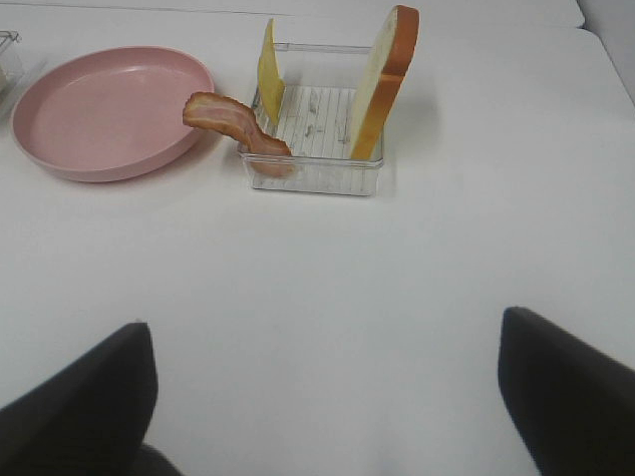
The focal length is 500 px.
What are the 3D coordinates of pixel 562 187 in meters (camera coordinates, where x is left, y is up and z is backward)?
(-0.226, 0.047, -0.465)

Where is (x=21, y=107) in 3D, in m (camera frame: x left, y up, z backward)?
(0.303, 0.134, -0.516)

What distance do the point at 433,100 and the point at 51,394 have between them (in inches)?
20.78

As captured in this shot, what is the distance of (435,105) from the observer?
1.793 feet

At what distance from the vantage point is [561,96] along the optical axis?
1.799 ft

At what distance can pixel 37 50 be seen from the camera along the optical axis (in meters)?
0.634

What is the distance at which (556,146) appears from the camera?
1.637 ft

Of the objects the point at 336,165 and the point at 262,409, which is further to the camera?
the point at 336,165

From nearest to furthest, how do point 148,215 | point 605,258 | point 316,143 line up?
point 605,258, point 148,215, point 316,143

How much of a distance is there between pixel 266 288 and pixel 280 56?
28.3 centimetres

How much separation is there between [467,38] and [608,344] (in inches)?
16.43

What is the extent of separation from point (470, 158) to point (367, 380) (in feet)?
0.829

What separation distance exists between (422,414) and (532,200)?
0.228 m

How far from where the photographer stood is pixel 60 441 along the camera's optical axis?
80 millimetres

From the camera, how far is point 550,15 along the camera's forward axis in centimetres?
65.3

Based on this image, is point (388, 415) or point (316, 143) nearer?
point (388, 415)

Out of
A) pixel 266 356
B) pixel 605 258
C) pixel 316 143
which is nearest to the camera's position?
pixel 266 356

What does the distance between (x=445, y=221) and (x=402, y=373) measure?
14.9 centimetres

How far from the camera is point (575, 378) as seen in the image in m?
0.090

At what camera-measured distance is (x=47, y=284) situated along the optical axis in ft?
1.355

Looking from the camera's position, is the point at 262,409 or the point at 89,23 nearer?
the point at 262,409

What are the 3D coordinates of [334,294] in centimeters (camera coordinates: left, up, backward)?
(-1.4, -4.5, -39.9)

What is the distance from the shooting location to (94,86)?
1.867 ft
